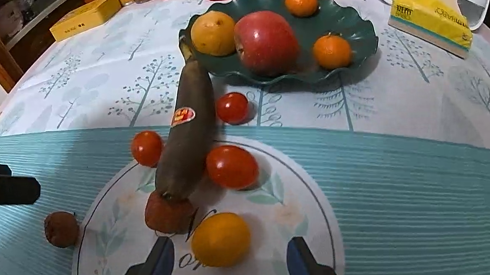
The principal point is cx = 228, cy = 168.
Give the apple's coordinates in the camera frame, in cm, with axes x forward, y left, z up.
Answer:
(19.7, -3.2, 10.9)
